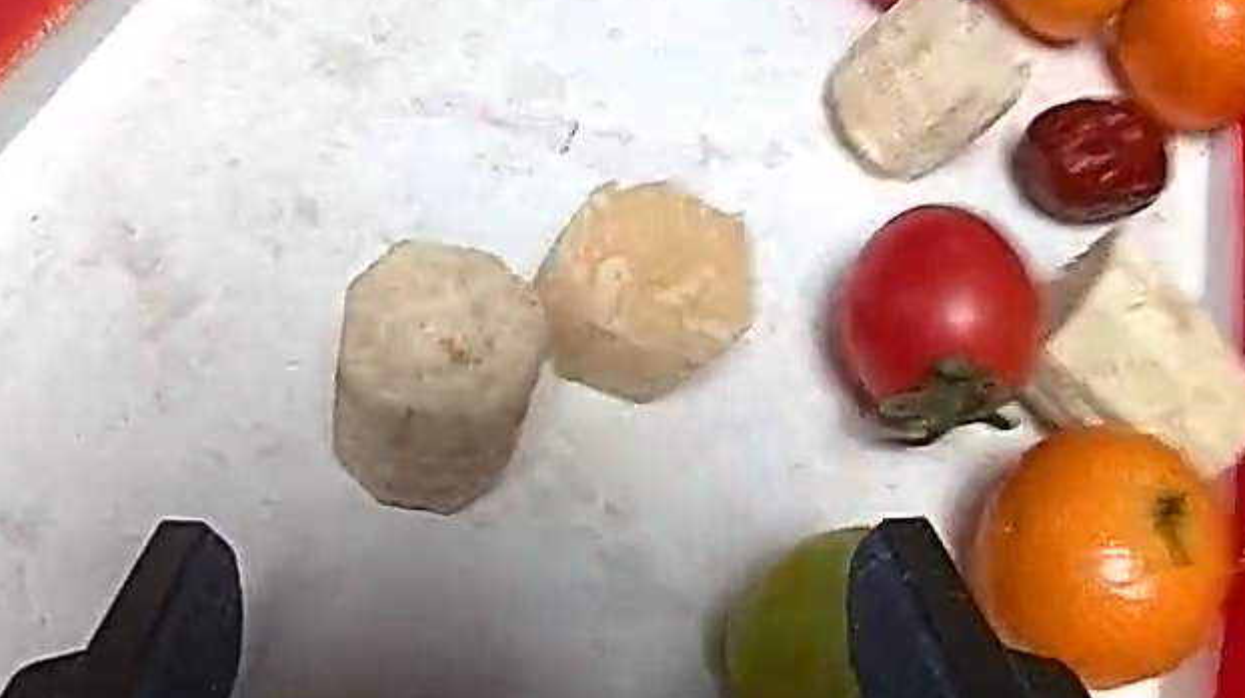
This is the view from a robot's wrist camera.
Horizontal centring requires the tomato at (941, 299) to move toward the left.
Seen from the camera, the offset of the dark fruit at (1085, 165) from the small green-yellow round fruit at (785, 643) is 6.3 cm to the right, 5.9 cm up and 5.5 cm forward.
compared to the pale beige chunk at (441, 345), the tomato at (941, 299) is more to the right in this shot.
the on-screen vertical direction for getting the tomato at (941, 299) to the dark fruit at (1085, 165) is up
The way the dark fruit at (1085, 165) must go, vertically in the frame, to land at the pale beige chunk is down.
